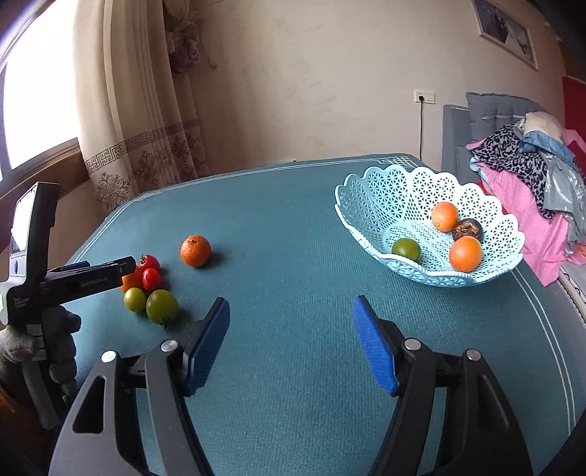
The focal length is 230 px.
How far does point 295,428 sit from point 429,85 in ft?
5.969

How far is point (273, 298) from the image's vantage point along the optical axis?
0.209 meters

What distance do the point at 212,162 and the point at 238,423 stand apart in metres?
1.570

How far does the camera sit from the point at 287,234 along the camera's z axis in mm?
288

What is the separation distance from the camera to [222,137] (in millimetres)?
1342

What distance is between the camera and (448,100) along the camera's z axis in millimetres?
1099

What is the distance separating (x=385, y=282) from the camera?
20.2 centimetres

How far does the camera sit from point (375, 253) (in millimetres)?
157

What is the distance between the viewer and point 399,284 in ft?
0.645

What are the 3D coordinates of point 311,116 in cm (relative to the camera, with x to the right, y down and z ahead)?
(13.4, -79.6, 127.1)

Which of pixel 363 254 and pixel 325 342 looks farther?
pixel 363 254

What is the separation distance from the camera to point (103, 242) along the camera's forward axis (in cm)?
34.5

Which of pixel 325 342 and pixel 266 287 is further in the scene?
pixel 266 287

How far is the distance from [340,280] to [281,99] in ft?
4.480

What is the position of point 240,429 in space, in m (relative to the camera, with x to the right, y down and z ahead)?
(-0.035, 0.131, 0.114)

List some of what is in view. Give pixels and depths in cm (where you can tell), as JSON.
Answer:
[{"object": "pale blue lace-pattern basket", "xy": [374, 190]}, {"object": "patterned curtain", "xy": [154, 110], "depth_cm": 74.5}]

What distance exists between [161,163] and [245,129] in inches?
27.55

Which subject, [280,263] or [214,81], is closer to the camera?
[280,263]
